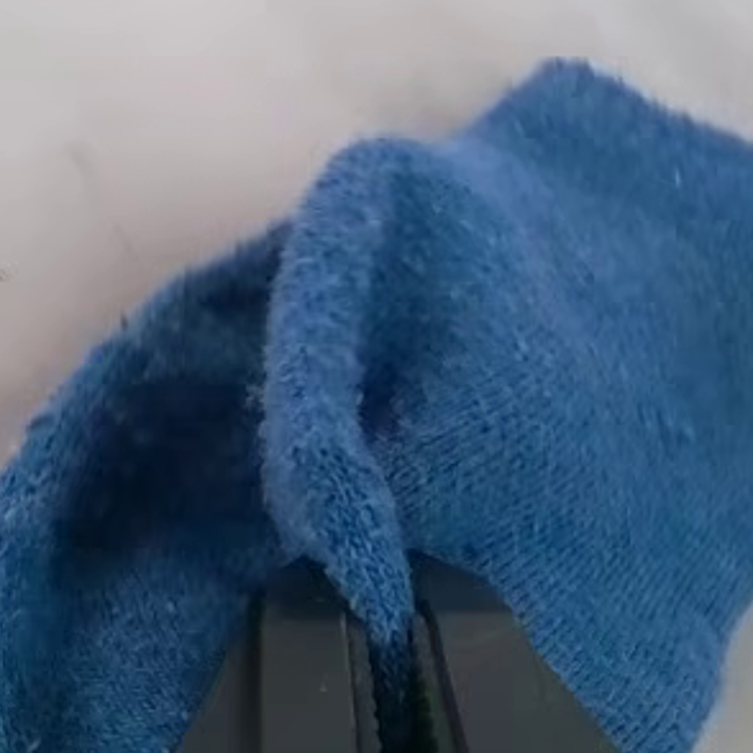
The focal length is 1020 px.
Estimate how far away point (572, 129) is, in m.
0.167
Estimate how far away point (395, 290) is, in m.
0.110
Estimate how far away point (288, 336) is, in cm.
9.7
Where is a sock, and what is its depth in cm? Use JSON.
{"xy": [472, 485], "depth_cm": 10.5}
